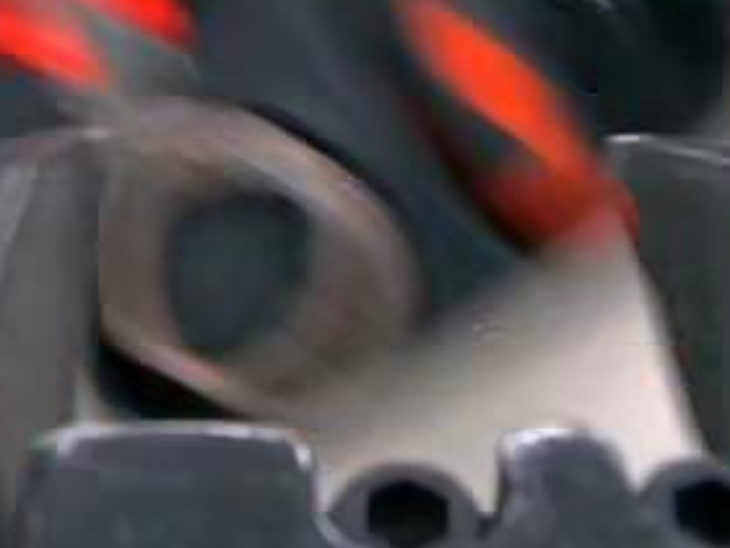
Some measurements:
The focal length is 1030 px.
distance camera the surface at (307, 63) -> 18.6 cm.
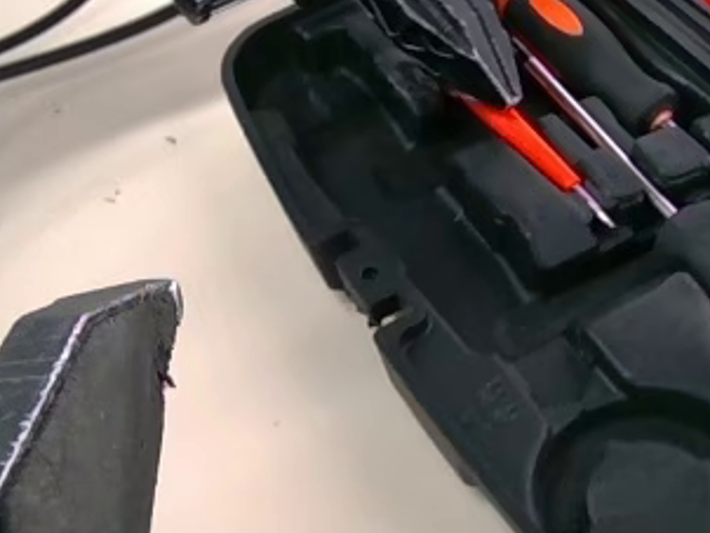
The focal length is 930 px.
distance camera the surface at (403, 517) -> 24.0 cm.
